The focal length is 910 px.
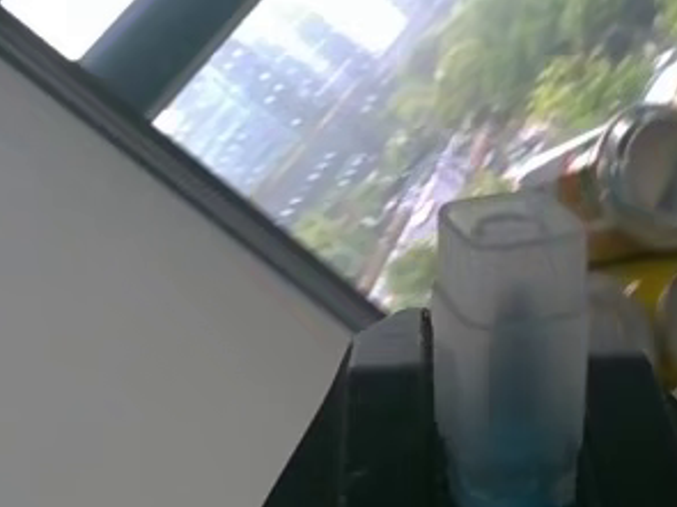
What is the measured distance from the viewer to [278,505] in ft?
0.22

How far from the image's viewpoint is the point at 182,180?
0.58 m

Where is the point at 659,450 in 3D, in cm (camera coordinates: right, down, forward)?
(2.4, 1.5, 6.7)

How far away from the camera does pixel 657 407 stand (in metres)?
0.07

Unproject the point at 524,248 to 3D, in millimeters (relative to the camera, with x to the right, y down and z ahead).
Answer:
(13, 0, 64)

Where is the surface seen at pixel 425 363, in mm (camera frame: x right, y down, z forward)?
(8, 9, 77)

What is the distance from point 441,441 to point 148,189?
552 millimetres

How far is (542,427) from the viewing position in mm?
66

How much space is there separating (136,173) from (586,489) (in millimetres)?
558

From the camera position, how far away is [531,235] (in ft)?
0.21

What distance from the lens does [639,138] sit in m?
0.37

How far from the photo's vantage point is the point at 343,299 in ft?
2.15

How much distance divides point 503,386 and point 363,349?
0.02m

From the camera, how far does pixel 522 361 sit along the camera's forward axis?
65 mm

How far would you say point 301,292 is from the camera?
638 mm
